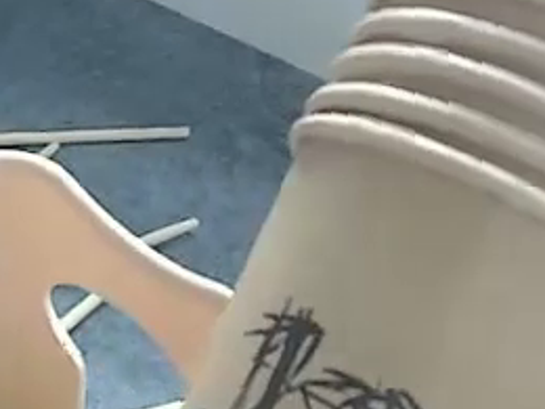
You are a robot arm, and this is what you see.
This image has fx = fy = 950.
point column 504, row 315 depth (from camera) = 0.113 metres.
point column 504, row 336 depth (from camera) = 0.113 metres.
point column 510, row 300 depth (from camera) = 0.112 metres.
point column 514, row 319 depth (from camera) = 0.113 metres.
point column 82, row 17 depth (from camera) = 0.506 metres.
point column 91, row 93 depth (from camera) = 0.465 metres.
